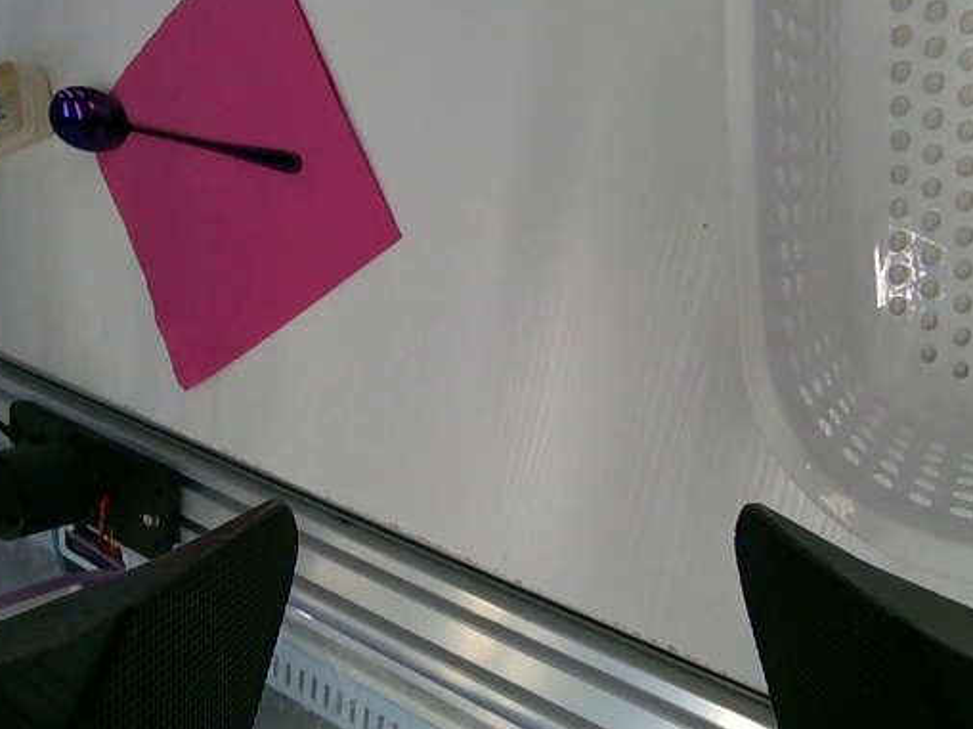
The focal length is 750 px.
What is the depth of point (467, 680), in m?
0.412
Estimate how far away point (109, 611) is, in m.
0.087
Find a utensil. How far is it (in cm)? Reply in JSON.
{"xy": [90, 121], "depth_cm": 46.9}
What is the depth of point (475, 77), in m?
0.353
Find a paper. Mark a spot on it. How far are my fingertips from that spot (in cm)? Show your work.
Where the fingertips would meet: pixel (510, 513), depth ≈ 14.9 cm
Paper: pixel (239, 242), depth ≈ 44.7 cm
Ahead = object depth - fingertip depth = 44.7 - 14.9 = 29.8 cm
Right of the fingertips ≈ -16.8 cm
Down from the fingertips ≈ -12.6 cm
Straight-line distance = sqrt(ahead^2 + right^2 + down^2) = sqrt(29.8^2 + (-16.8)^2 + (-12.6)^2) = 36.5 cm
